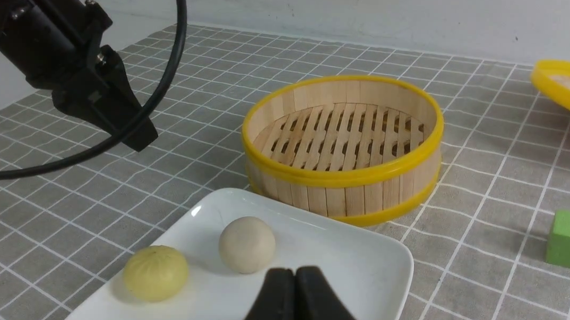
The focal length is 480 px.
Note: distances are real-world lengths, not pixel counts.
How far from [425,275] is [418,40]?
530 mm

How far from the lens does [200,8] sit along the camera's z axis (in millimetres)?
1076

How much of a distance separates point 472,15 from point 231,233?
0.569m

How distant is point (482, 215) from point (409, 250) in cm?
9.0

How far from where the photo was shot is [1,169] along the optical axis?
26.08 inches

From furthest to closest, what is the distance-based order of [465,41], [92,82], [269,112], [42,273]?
[465,41] → [269,112] → [42,273] → [92,82]

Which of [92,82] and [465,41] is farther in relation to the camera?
[465,41]

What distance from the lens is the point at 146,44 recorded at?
1043 mm

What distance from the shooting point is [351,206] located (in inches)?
18.67

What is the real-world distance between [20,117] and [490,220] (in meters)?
0.732

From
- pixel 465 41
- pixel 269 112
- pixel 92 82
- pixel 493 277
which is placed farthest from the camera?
pixel 465 41

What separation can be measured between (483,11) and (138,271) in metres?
0.648

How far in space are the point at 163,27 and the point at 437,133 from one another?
0.805 meters

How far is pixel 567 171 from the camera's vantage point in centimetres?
53.5

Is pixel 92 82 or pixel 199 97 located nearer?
pixel 92 82

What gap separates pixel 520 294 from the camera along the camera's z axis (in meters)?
0.403

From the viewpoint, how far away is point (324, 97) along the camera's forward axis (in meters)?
0.631

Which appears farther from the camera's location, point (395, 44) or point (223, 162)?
point (395, 44)

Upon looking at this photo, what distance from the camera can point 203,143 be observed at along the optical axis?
2.164 ft

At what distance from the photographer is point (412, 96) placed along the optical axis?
581mm

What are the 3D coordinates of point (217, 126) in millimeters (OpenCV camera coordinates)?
(-97, -49, 697)

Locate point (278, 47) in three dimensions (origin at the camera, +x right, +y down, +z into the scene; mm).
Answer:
(-12, -217, 937)

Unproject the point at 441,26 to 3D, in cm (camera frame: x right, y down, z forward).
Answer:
(25.7, -21.9, 81.0)
